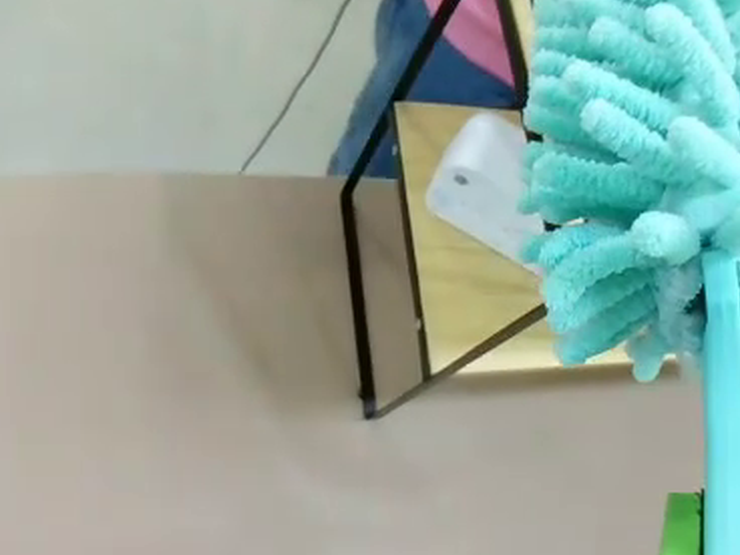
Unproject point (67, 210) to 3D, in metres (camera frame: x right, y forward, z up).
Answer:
(-0.257, 0.582, 0.062)

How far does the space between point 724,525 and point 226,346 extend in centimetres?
51.6

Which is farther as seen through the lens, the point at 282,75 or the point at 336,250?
the point at 282,75

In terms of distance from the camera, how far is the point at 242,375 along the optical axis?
591mm

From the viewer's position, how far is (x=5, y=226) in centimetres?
55.1

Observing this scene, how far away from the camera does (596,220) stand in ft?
0.496

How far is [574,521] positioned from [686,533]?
62.3 cm

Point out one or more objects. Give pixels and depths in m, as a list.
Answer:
- fluffy teal chenille duster (684, 113): 0.143 m

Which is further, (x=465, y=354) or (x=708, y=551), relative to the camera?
(x=465, y=354)

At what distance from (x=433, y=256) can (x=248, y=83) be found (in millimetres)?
1407

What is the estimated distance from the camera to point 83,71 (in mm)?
1593

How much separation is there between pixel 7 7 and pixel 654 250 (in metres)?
1.863

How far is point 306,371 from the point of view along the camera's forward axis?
24.34 inches

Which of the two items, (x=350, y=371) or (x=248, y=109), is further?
(x=248, y=109)

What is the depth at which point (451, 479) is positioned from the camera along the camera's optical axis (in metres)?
0.643

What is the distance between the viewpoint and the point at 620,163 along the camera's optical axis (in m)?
0.146

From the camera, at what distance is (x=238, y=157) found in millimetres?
1667

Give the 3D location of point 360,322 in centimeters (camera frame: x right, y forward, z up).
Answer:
(-0.8, 65.7, -4.1)
